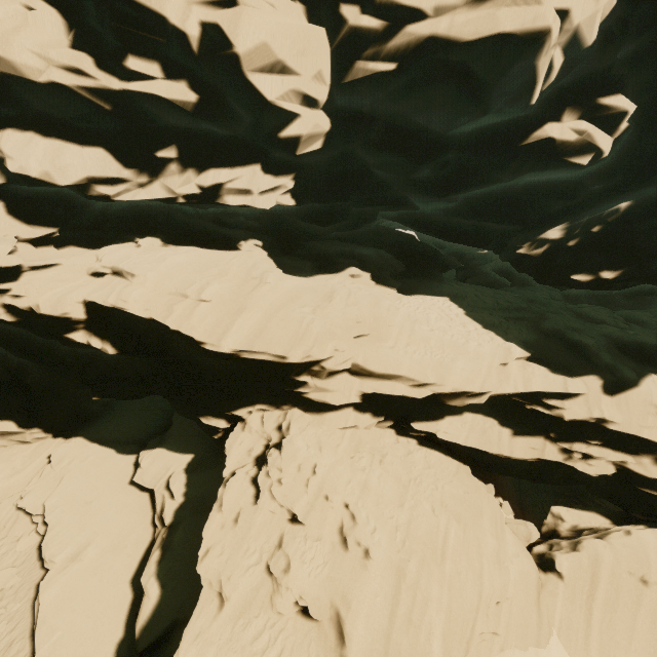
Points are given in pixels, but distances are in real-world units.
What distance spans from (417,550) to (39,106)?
53.3ft

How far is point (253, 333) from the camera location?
10.6m

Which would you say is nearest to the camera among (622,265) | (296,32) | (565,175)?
(296,32)

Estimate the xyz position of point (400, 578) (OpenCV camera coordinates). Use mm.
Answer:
(1773, 6123, 8047)

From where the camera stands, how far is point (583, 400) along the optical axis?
11.3 m

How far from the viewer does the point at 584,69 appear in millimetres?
10469

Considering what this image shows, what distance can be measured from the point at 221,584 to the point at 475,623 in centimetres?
678

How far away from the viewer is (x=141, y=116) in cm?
997

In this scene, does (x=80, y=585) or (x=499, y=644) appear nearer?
(x=499, y=644)

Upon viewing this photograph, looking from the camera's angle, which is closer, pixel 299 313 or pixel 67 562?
pixel 299 313

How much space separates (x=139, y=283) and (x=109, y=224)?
430 cm

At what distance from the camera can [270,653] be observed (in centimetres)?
722

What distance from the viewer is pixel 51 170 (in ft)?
31.3

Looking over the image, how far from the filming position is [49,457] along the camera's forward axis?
17.2 meters

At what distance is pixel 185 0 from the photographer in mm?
8414

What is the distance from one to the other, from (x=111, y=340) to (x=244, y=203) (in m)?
6.78

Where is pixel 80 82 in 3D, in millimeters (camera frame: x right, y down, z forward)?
(-6527, -6473, 8648)

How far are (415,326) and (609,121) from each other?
933cm

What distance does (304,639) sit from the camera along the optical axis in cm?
743

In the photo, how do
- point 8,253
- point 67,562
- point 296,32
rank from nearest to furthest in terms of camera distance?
point 296,32 < point 8,253 < point 67,562

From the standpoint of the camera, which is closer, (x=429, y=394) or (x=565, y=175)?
(x=429, y=394)

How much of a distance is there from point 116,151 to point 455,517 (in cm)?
1575

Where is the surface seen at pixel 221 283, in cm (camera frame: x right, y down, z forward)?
(-383, -159, 1172)
